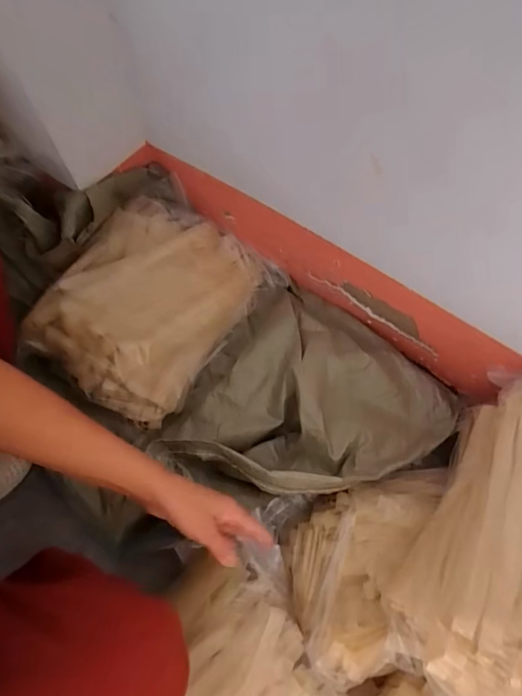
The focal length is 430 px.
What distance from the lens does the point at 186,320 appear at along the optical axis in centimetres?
69.2

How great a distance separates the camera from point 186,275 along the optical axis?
72.2cm

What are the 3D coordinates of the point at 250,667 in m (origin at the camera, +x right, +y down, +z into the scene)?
(-0.011, 0.346, 0.452)

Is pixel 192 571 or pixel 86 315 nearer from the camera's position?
pixel 192 571

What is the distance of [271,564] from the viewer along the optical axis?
21.64 inches

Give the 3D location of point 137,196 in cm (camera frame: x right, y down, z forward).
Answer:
(-20.7, -25.4, 73.0)

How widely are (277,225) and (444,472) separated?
44.7 centimetres

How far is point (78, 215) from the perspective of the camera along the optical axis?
653 millimetres

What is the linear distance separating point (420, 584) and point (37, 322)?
62.9 centimetres

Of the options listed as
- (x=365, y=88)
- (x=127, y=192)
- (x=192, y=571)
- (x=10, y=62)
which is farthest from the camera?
(x=127, y=192)

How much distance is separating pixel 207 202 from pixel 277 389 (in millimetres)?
352

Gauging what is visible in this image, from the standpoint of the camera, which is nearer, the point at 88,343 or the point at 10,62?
the point at 10,62

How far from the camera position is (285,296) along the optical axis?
740 mm

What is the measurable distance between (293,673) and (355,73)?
1.793 ft

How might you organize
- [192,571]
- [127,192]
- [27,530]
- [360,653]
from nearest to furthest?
[360,653]
[192,571]
[27,530]
[127,192]

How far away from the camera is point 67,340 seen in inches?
25.64

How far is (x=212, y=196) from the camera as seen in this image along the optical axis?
2.393ft

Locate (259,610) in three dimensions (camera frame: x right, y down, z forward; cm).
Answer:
(-0.1, 30.7, 49.0)

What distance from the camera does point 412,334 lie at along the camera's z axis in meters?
0.69

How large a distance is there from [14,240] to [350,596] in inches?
25.57

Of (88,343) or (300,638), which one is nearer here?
(300,638)

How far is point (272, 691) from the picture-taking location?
1.431 ft

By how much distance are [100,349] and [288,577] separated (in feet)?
1.38
